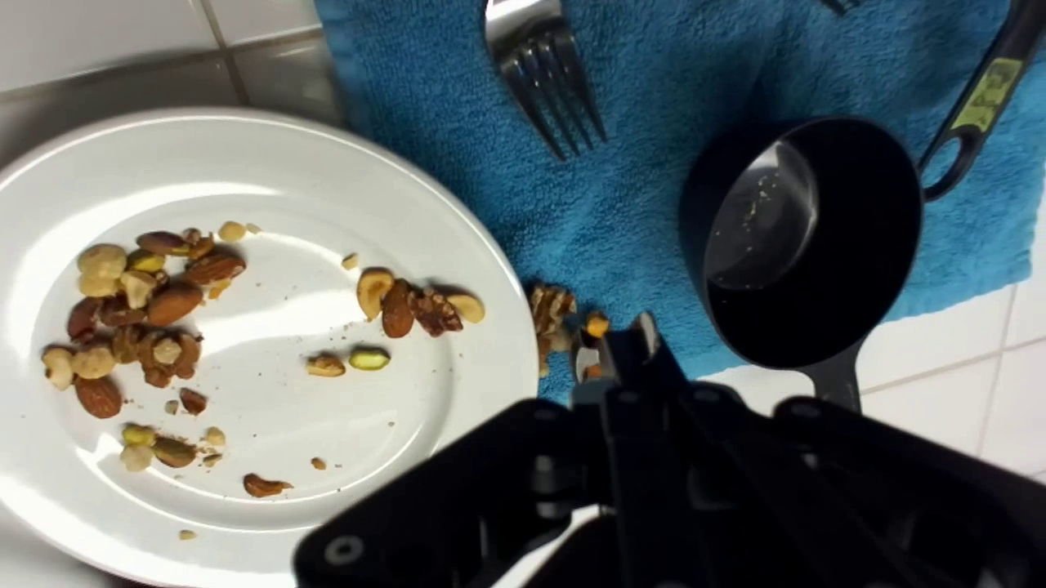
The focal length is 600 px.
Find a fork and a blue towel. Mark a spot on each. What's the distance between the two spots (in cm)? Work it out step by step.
Fork: at (532, 47), depth ≈ 21.0 cm
Blue towel: at (703, 66), depth ≈ 22.6 cm
Difference in the image plane ≈ 6.5 cm
Depth difference = 22.6 - 21.0 = 1.6 cm
Total distance = sqrt(difference in the image plane^2 + depth difference^2) = sqrt(6.5^2 + 1.6^2) = 6.7 cm
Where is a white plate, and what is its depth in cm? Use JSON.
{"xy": [172, 170], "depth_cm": 19.2}
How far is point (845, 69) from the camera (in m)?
0.241
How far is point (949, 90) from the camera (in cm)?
25.2
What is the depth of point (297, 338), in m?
0.234
